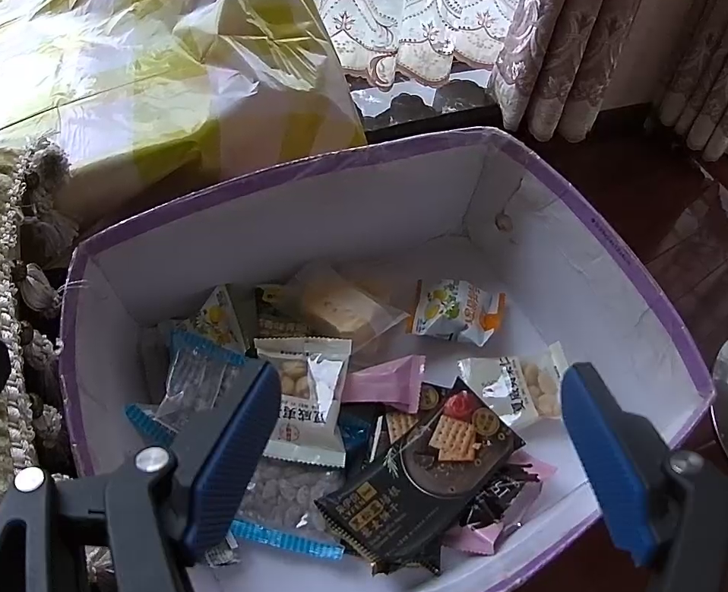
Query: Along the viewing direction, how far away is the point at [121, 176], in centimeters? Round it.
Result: 25 centimeters.
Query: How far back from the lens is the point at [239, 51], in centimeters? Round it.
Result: 28 centimeters.
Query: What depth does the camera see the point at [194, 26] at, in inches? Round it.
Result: 12 inches.
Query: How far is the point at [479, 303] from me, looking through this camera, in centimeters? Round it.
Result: 34 centimeters.
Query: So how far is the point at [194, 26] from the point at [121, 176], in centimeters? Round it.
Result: 14 centimeters.
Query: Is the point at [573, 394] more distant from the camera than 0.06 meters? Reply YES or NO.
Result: YES.
